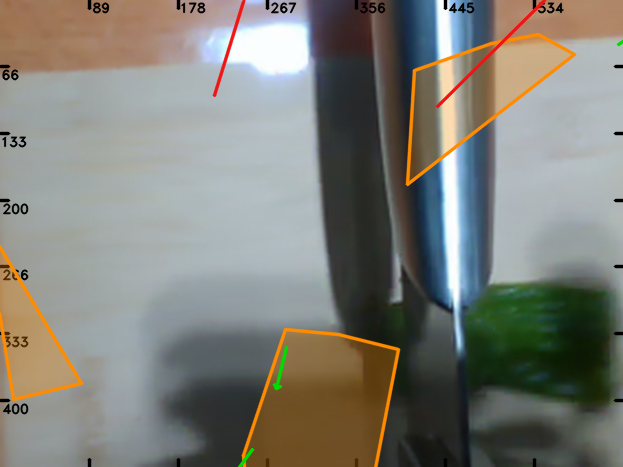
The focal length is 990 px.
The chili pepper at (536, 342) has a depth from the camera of 11.8 inches.
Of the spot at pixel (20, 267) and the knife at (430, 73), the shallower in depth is the knife at (430, 73).
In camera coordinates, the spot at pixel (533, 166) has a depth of 12.2 inches.
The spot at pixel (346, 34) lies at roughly 12.7 inches from the camera.
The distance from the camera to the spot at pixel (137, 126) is 11.9 inches.
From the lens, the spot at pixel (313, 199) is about 12.1 inches away.
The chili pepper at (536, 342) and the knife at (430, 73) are 6.0 inches apart.
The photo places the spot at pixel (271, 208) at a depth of 12.1 inches.
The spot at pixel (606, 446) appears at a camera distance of 12.4 inches.
